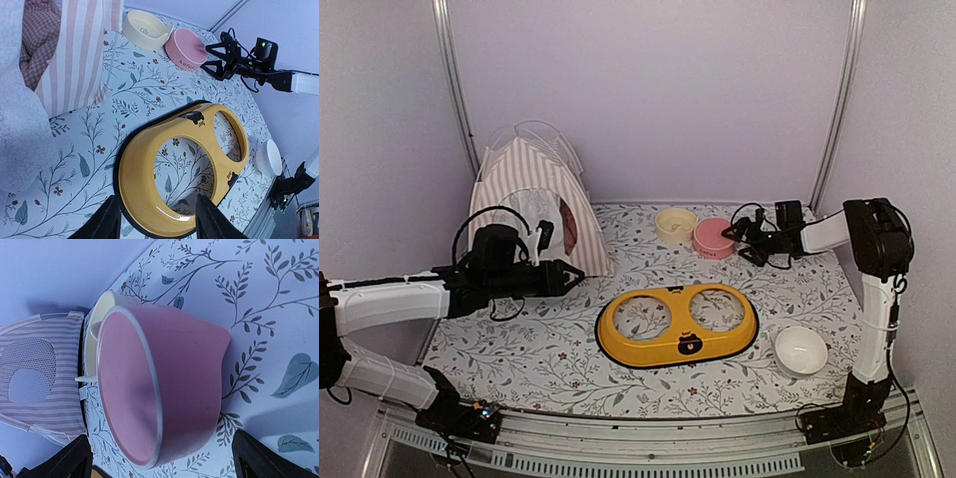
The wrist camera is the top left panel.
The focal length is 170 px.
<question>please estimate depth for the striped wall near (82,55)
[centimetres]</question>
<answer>15.8</answer>
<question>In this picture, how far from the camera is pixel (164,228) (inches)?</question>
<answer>8.1</answer>
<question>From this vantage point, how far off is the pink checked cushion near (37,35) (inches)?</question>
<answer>7.2</answer>
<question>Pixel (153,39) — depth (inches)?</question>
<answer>14.6</answer>
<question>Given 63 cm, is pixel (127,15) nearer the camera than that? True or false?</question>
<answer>true</answer>
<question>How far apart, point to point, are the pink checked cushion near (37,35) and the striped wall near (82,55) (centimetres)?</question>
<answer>11.3</answer>
